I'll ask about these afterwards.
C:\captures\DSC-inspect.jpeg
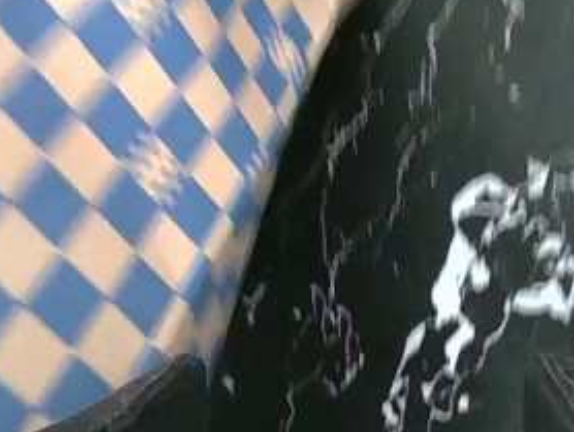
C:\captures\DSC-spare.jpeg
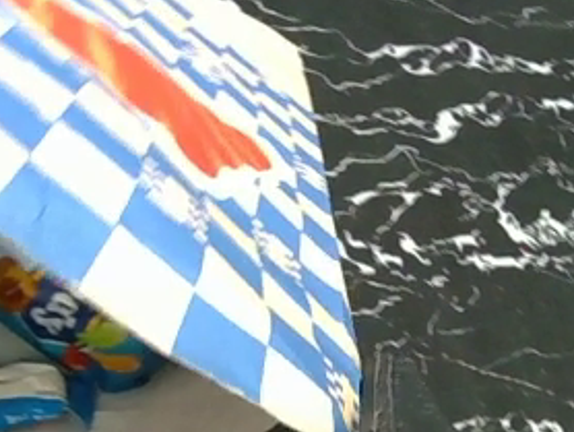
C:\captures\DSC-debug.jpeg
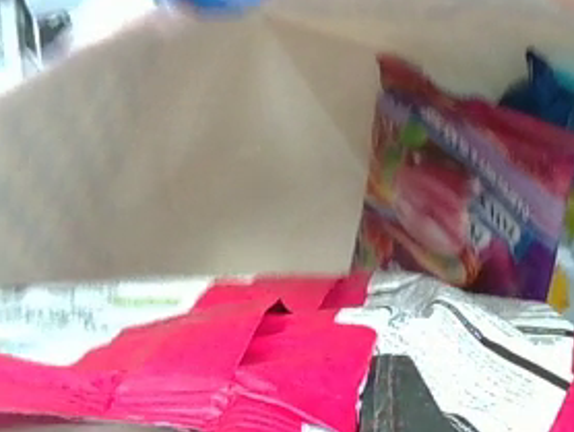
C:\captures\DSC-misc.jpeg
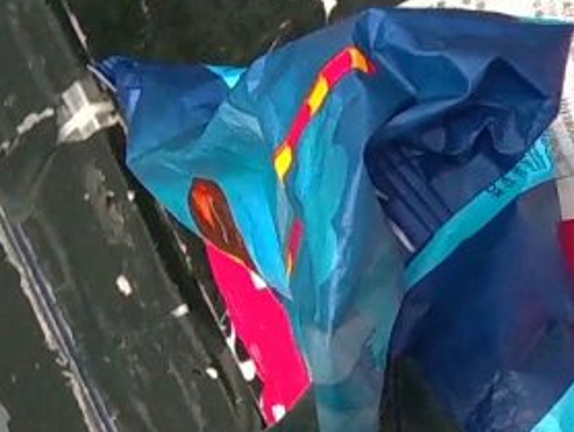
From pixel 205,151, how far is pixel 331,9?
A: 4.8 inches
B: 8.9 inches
A
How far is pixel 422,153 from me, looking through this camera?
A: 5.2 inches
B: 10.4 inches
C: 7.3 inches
A
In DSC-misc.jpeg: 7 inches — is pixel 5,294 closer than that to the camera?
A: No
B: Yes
A
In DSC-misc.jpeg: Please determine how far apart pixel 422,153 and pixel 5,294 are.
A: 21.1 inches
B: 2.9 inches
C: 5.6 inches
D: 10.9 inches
D
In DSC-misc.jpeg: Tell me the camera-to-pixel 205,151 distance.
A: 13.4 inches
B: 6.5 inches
B
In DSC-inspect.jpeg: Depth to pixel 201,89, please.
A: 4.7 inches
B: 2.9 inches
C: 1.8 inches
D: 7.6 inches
D
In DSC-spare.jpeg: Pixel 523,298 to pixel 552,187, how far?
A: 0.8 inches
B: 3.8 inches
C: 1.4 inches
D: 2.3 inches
B
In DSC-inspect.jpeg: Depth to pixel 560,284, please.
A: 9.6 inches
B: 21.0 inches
A
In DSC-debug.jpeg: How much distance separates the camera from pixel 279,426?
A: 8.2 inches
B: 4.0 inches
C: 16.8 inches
B
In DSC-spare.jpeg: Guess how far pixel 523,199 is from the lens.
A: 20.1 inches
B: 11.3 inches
A
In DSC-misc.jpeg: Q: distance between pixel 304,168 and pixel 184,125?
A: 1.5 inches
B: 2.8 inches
B
